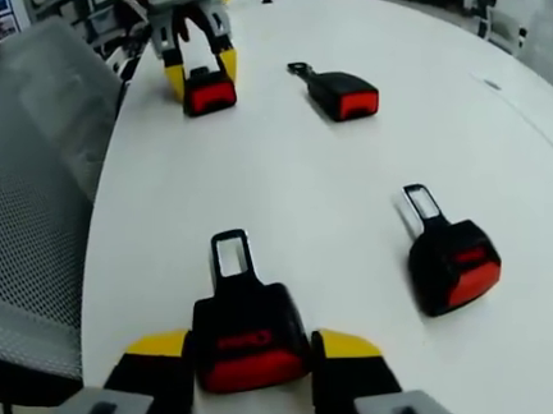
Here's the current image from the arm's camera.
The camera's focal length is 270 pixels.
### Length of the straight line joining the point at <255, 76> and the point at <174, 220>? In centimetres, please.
about 24.0 cm

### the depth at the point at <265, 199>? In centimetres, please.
about 18.3 cm

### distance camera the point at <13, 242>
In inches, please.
about 4.7 in

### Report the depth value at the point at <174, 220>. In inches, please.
about 6.9 in

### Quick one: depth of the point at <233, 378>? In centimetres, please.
about 9.5 cm

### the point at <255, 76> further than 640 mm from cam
no

